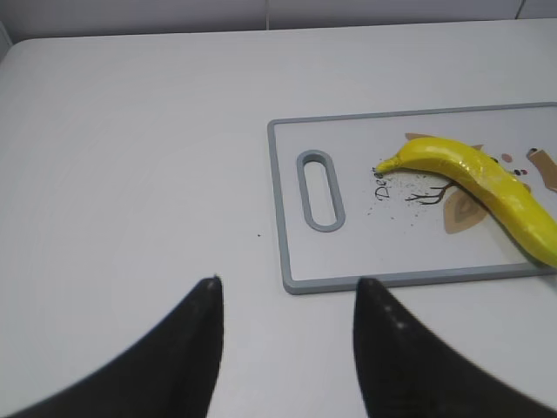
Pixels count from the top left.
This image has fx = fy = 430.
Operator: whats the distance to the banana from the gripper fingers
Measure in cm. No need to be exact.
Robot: 36
